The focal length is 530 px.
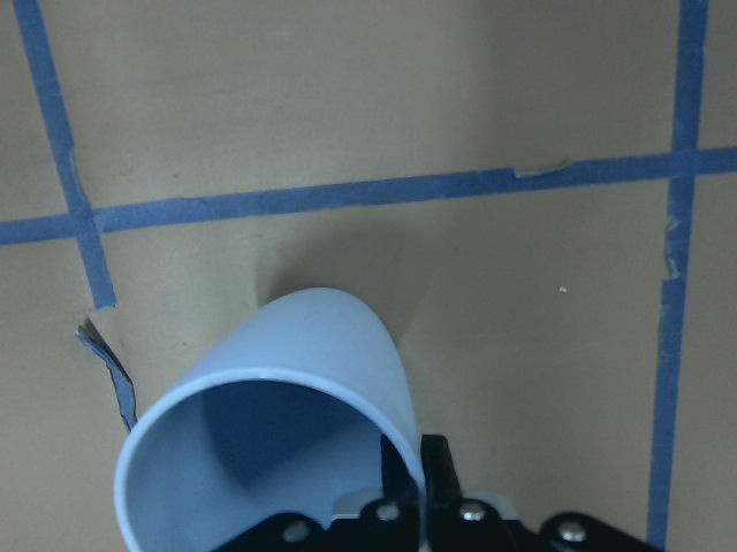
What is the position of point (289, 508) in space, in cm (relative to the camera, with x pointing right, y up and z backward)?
(-2.8, -7.9, -18.0)

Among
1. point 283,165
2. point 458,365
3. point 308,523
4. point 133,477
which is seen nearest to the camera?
point 308,523

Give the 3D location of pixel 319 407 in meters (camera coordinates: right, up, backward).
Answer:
(-0.023, -0.057, -0.230)

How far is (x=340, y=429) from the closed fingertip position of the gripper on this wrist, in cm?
6.3

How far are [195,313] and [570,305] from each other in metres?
0.162

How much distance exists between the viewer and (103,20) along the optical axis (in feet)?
0.655

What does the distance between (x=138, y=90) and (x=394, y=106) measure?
9.9cm

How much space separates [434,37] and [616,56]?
68mm

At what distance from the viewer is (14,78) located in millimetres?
207

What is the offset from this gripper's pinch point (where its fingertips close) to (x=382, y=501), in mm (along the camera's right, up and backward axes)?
(-10, 8, 42)

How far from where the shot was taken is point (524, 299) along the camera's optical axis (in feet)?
0.743

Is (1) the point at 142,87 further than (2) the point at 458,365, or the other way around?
(2) the point at 458,365

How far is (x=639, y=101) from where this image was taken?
0.662ft

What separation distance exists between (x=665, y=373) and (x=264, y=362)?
0.190 m

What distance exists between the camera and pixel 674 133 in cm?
20.5

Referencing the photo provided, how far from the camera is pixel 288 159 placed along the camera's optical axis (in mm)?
213

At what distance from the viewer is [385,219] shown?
0.218m

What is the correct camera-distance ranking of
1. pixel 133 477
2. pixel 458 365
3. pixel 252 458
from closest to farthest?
pixel 133 477 → pixel 252 458 → pixel 458 365

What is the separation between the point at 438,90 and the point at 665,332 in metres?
0.141

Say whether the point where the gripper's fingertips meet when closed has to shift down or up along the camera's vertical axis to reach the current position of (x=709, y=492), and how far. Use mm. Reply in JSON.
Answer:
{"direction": "down", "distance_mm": 45}

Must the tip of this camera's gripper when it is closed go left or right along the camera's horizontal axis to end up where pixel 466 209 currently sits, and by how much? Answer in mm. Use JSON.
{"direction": "right", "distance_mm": 26}

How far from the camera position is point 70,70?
0.673ft

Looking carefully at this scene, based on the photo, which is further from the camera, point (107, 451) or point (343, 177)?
point (107, 451)

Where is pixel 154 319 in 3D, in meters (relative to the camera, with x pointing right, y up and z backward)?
(-0.096, -0.019, -0.235)

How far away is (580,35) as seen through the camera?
196mm

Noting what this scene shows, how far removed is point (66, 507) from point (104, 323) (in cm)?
10.6

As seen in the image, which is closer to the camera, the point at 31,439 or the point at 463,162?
the point at 463,162
